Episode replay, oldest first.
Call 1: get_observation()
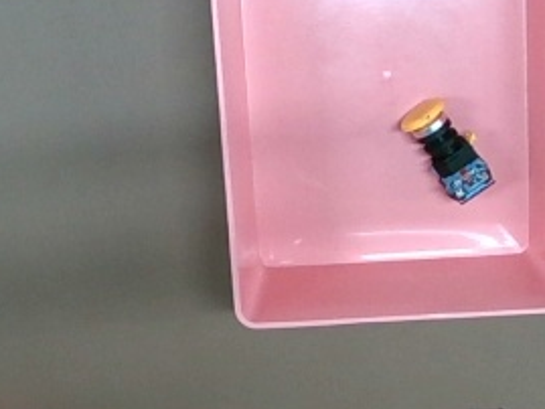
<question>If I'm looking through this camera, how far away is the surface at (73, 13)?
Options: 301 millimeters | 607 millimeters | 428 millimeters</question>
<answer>607 millimeters</answer>
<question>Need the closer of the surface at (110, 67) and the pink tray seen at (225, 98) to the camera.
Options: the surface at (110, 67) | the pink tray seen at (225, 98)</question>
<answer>the pink tray seen at (225, 98)</answer>
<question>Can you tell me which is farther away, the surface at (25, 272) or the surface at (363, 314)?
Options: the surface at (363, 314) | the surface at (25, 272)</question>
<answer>the surface at (25, 272)</answer>
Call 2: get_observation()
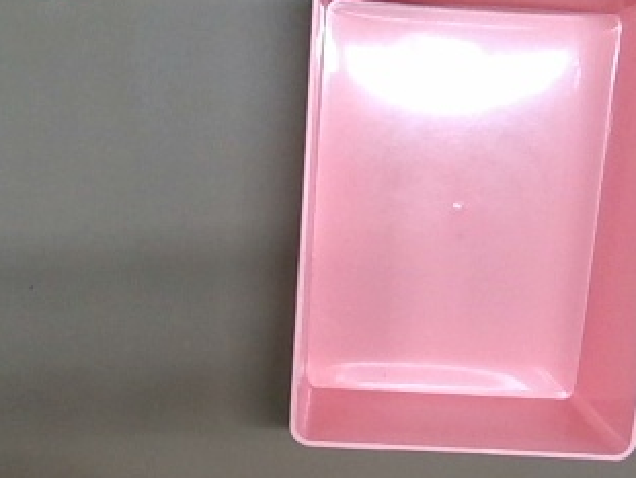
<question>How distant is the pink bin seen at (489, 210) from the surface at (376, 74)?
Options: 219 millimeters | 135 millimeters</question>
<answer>135 millimeters</answer>
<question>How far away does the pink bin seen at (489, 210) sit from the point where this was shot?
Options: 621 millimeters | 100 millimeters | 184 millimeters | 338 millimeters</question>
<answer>621 millimeters</answer>
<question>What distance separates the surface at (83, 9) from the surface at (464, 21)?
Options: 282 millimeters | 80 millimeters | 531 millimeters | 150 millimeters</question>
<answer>282 millimeters</answer>
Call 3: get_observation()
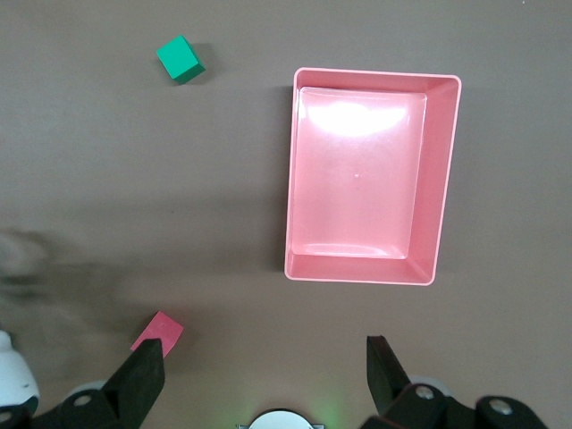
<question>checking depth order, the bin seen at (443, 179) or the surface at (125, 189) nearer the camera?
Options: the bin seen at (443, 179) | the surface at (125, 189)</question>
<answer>the bin seen at (443, 179)</answer>
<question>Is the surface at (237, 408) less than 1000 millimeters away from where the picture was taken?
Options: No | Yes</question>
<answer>Yes</answer>
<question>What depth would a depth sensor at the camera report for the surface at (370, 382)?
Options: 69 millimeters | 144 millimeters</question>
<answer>144 millimeters</answer>
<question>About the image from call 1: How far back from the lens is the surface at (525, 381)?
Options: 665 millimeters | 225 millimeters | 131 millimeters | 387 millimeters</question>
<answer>665 millimeters</answer>
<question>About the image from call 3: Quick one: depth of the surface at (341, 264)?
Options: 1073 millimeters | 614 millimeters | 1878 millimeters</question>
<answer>614 millimeters</answer>
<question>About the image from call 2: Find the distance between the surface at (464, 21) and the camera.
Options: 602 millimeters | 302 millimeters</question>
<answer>602 millimeters</answer>
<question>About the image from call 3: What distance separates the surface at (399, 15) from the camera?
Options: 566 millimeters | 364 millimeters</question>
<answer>566 millimeters</answer>
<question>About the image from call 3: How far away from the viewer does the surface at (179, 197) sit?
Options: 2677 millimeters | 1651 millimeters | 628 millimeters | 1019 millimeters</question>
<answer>628 millimeters</answer>
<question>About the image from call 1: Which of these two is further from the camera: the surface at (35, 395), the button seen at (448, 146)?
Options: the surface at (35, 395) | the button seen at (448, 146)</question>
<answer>the surface at (35, 395)</answer>
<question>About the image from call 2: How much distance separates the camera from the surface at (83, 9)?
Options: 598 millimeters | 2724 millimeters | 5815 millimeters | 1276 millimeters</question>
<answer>598 millimeters</answer>
